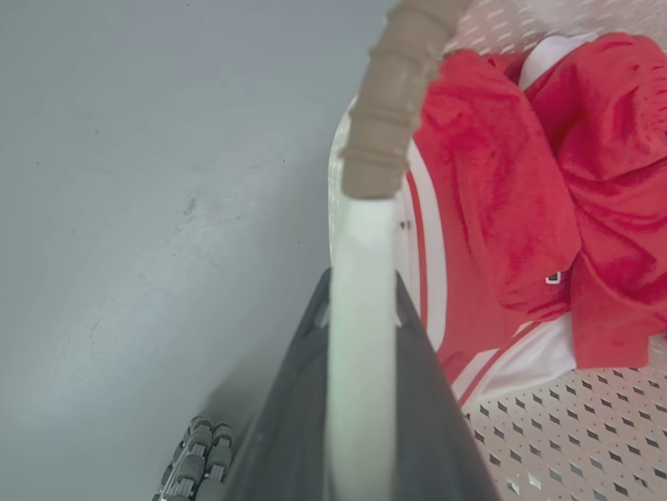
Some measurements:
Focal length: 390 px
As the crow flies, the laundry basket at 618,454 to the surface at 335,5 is 0.46 m.
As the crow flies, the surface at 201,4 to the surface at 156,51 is 0.07 m.
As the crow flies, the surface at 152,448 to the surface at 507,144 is 0.46 m.
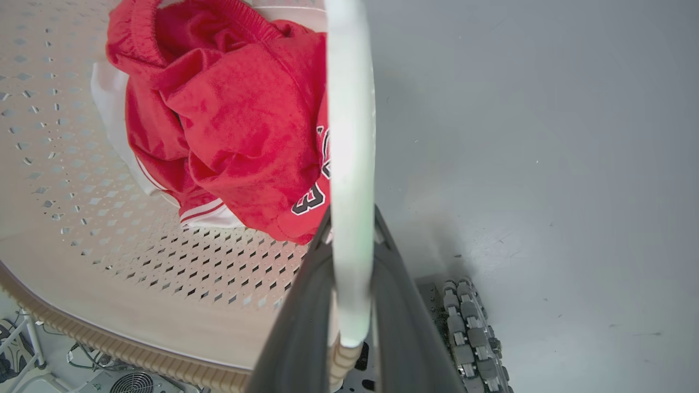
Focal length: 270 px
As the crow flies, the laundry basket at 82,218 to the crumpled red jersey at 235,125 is 0.19 m.
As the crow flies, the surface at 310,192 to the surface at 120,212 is 0.21 m.
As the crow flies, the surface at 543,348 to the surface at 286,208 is 0.55 m.
